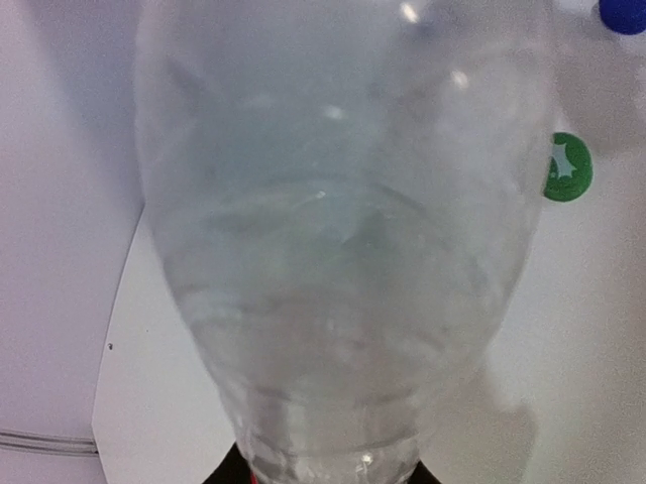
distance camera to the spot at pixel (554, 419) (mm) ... 102
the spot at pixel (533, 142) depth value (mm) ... 150
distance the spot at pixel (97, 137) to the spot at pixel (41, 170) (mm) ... 107
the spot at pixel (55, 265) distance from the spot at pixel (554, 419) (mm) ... 640
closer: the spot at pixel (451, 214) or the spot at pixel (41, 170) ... spot at pixel (451, 214)
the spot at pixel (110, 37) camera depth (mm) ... 418
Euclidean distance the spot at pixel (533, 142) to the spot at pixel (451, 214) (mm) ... 59
